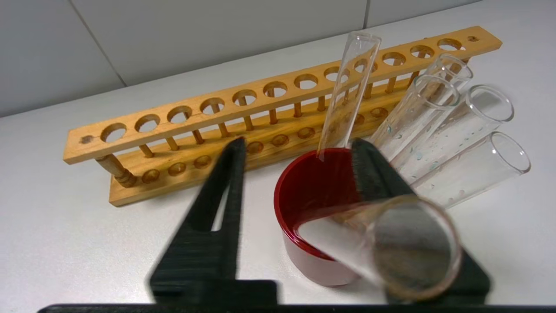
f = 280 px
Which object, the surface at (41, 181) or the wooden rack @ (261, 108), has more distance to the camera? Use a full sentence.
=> Between the surface at (41, 181) and the wooden rack @ (261, 108), the one lying at greater depth is the surface at (41, 181).
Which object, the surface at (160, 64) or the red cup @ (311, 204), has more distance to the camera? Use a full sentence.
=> Between the surface at (160, 64) and the red cup @ (311, 204), the one lying at greater depth is the surface at (160, 64).
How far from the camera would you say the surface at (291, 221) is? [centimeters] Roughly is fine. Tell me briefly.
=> The surface at (291, 221) is at a depth of 20 centimeters.
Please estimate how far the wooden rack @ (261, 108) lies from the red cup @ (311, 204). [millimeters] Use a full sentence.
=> Measured point to point, the wooden rack @ (261, 108) and the red cup @ (311, 204) are 92 millimeters apart.
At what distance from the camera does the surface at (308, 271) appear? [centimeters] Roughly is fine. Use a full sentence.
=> The distance between the lens and the surface at (308, 271) is 21 centimeters.
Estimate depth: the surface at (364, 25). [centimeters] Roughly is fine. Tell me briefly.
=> The surface at (364, 25) sits 47 centimeters from the camera.
